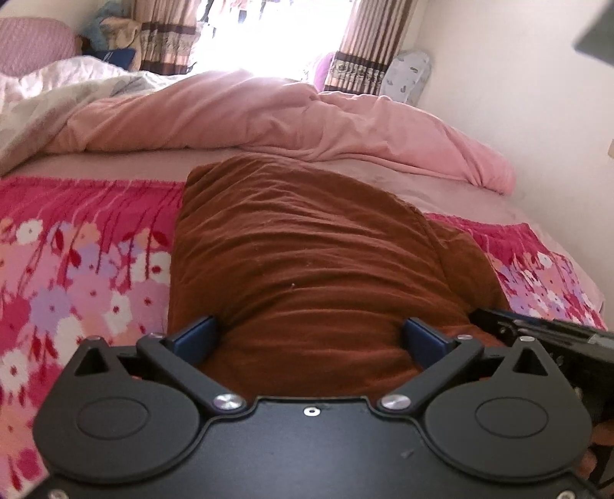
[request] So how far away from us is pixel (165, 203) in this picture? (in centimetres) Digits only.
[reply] 32.2
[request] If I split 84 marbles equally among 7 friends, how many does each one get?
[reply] Each friend gets 12 marbles.
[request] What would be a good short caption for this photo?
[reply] A gripper holds up rust-brown fabric beside a bed.
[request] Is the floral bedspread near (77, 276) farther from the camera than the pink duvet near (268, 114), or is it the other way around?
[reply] pink duvet
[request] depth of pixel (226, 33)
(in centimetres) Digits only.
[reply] 213.3
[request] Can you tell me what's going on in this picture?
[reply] A black gripper with blue-lined fingers is holding a large rust-brown piece of fabric in front of a bed with a floral cover and rumpled pink bedding, with a bright curtained window behind.
